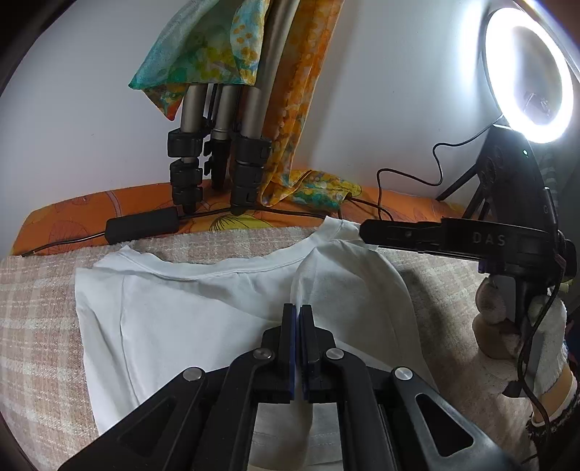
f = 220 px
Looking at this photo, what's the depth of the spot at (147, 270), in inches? 5.0
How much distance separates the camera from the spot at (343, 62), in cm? 15.1
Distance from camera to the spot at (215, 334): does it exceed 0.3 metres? Nope
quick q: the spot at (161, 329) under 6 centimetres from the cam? Nope
